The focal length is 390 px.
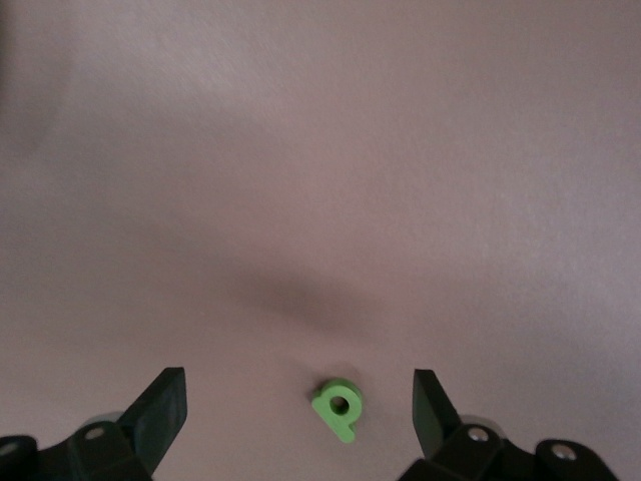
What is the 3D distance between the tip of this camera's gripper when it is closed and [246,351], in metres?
0.06

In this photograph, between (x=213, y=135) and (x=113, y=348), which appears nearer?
(x=213, y=135)

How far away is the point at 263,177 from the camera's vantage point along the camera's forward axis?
20.2 centimetres

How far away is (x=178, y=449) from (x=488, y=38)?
28.0 cm

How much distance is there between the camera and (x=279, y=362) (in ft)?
0.71

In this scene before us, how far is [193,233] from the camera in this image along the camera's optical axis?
210 mm

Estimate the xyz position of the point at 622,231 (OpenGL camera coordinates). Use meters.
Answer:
(0.149, 0.006, -0.192)

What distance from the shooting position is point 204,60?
0.20m

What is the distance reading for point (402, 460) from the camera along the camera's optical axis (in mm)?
221

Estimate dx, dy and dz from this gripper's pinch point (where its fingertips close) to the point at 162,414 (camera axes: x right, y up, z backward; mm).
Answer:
(-44, 5, 34)

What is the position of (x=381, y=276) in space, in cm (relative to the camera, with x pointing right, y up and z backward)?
(3.0, -1.6, -20.5)

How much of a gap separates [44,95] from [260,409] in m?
0.21

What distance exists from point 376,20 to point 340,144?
0.199 feet

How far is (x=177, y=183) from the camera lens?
8.11 inches

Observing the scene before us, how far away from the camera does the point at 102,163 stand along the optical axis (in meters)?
0.21

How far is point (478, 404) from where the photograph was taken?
21.2cm

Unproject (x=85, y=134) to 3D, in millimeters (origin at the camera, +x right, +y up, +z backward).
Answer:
(-127, 59, -206)

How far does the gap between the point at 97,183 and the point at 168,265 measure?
5.8 cm

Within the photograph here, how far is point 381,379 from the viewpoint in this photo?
214mm

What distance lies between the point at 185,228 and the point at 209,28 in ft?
0.34

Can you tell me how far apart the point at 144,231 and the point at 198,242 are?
0.101ft

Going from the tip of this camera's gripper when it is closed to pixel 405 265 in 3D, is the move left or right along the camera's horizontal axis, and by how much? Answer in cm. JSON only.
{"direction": "right", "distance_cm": 5.3}

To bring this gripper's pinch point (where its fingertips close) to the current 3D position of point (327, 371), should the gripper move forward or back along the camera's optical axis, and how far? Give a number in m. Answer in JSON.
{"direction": "forward", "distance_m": 0.052}

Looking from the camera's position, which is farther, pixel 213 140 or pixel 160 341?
pixel 160 341
